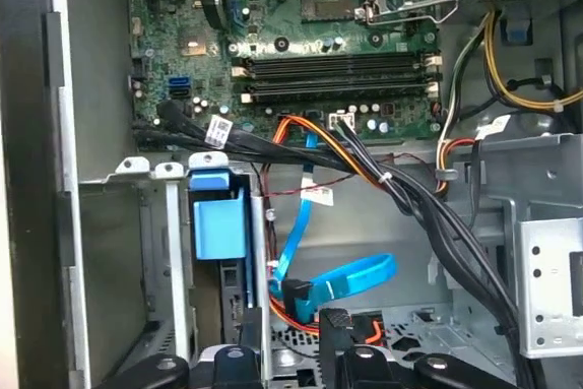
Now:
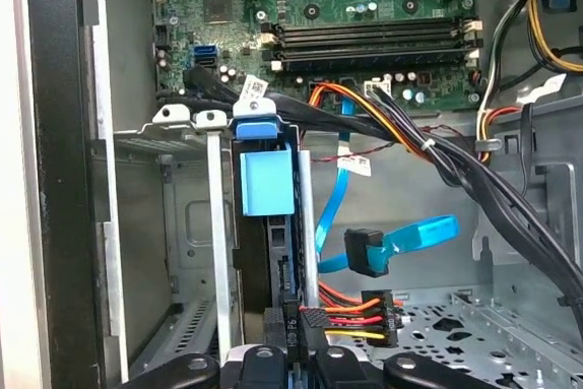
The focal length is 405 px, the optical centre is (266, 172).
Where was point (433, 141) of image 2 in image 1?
[390, 174]
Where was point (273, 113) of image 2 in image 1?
[226, 165]
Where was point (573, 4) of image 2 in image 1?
[529, 38]
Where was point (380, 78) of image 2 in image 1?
[345, 110]
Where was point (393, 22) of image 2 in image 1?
[359, 56]
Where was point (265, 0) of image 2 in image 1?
[237, 33]
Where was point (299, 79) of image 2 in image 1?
[268, 110]
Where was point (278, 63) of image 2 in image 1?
[248, 96]
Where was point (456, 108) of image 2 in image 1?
[419, 136]
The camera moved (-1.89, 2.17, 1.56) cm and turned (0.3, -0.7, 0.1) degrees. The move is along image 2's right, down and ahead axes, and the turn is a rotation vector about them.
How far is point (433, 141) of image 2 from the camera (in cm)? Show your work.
Same point in image 1: (390, 174)
Lens distortion: small
With the camera's turn undone = (390, 174) rotated by (-0.3, 0.7, -0.1) degrees = (395, 176)
Parallax in x = 395 - 433 = -38 px
Pixels from centre = 395 - 266 = 129 px
Depth = (focal length · move right - pixels from centre · move ahead) / parallax = (405 · (-1.89) - 129 · 1.56) / (-38) = (-765.45 - 201.24) / (-38) = -966.69 / (-38) = 25.4 cm
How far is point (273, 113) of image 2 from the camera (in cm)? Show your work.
Same point in image 1: (226, 165)
Lens distortion: small
With the camera's turn undone = (226, 165) rotated by (-0.3, 0.7, -0.1) degrees = (231, 167)
Parallax in y = 167 - 113 = 54 px
Pixels from centre = 167 - 172 = -5 px
Depth = (focal length · move down - pixels from centre · move ahead) / parallax = (405 · 2.17 - (-5) · 1.56) / 54 = (878.85 - (-7.8)) / 54 = 886.65 / 54 = 16.4 cm
